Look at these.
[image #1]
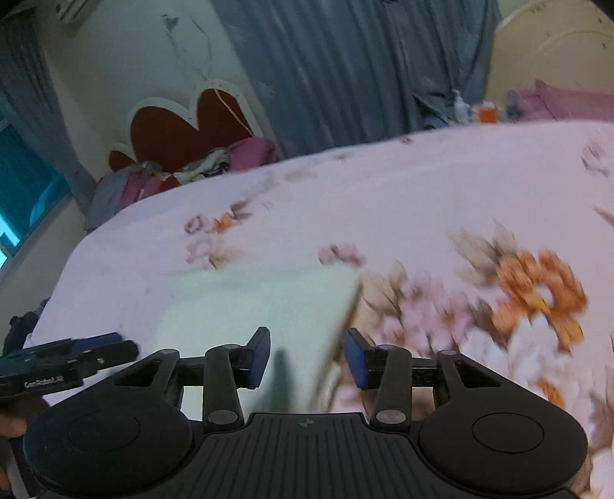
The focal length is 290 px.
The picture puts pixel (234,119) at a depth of one hundred forty-seven centimetres.
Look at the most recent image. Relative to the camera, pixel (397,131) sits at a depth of one hundred twenty-nine centimetres.
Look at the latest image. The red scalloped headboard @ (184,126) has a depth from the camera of one hundred fifty-four centimetres.
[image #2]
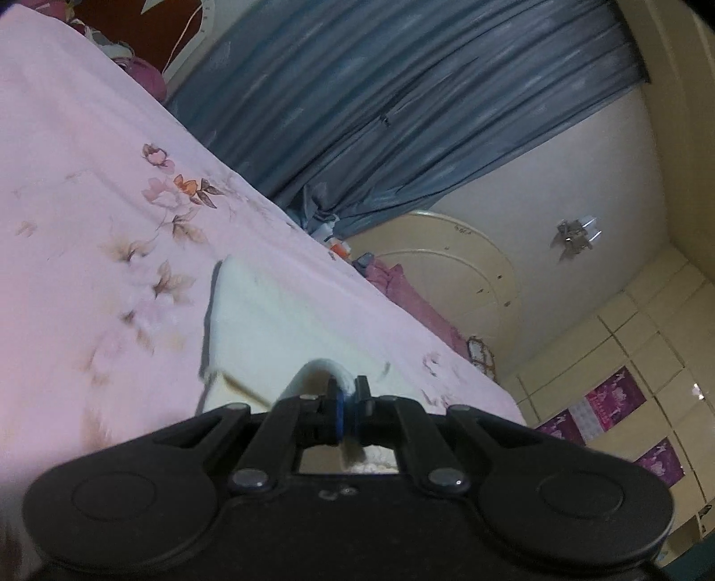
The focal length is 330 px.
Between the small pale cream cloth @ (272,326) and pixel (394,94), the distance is one hundred thirty-nine centimetres.
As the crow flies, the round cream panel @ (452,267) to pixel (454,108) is ninety-five centimetres.
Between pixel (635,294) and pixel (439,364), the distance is two hundred seventy-nine centimetres.
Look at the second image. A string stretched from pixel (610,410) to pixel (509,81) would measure two hundred forty-two centimetres.
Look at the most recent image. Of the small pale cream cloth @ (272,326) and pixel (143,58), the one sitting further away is pixel (143,58).
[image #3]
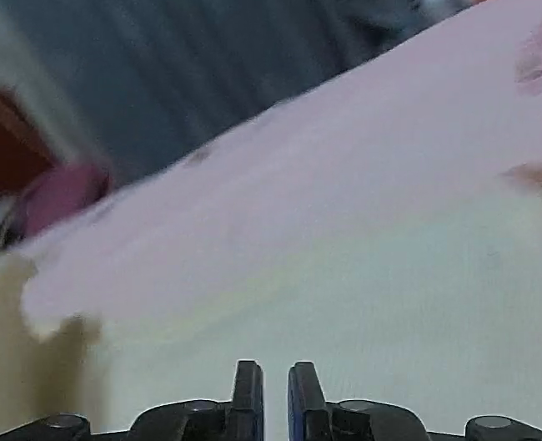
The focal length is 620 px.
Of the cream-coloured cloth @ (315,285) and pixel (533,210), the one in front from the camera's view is pixel (533,210).
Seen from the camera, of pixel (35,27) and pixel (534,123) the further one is pixel (35,27).
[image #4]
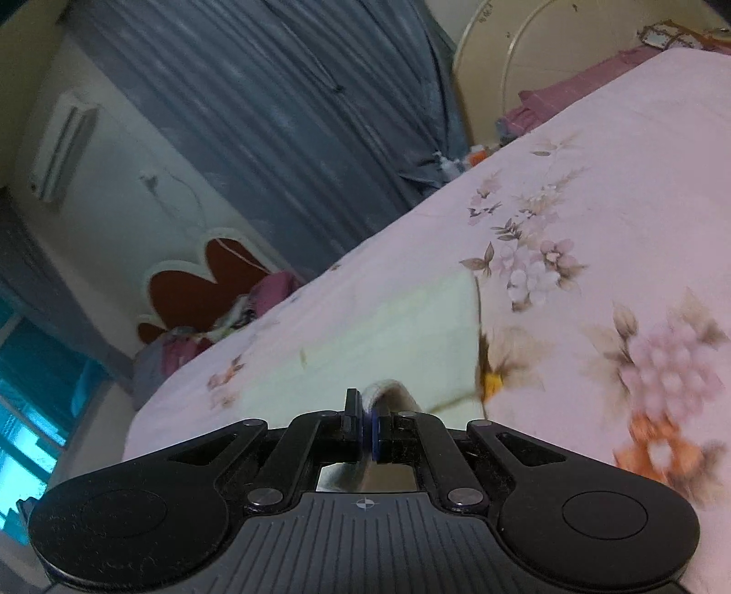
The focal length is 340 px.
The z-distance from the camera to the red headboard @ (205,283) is one hundred ninety-nine centimetres.
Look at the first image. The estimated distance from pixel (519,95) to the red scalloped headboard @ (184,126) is one hundred ninety-one centimetres.
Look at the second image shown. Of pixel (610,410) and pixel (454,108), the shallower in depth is pixel (454,108).
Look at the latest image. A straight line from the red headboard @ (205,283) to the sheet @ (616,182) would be two hundred fourteen centimetres long.
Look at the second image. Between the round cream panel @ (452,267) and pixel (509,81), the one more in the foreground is pixel (509,81).
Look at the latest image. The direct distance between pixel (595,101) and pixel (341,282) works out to fifty-nine centimetres.
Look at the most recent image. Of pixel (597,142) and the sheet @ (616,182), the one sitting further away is pixel (597,142).
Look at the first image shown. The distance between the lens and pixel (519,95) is ninety-four centimetres.
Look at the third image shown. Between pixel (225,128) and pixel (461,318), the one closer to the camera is pixel (461,318).
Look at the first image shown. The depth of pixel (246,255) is thirty-three centimetres.
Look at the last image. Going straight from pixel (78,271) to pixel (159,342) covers one hundred six centimetres.
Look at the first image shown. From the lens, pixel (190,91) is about one hundred thirty-seven centimetres away.
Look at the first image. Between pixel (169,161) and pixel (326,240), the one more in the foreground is pixel (326,240).
